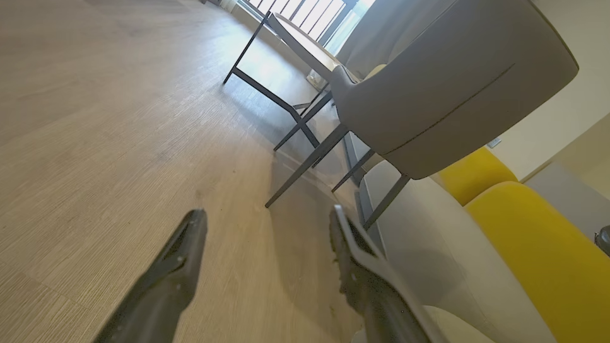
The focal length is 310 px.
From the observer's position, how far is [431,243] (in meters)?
1.15

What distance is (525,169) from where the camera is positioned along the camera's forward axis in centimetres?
230.7

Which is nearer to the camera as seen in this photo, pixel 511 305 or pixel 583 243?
pixel 511 305

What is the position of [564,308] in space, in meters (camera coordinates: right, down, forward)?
(1.042, 0.553, 1.284)

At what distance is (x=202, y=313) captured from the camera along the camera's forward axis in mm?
668

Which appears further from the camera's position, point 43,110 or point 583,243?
point 583,243

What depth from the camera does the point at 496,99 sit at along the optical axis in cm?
90.4

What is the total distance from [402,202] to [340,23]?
3007 mm

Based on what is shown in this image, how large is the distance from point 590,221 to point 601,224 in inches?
1.95

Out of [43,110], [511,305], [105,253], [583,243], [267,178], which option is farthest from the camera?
[583,243]

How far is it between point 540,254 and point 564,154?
1.08 meters

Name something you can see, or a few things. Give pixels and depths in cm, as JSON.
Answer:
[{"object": "grey chair", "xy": [442, 79], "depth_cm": 89.5}]

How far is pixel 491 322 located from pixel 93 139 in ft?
3.98

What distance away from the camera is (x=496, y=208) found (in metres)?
1.86

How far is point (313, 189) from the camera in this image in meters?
1.54

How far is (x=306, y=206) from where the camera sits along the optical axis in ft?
4.47

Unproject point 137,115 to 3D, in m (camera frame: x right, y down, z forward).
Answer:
(-0.585, -0.198, 1.028)

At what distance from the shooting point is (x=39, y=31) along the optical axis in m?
1.00
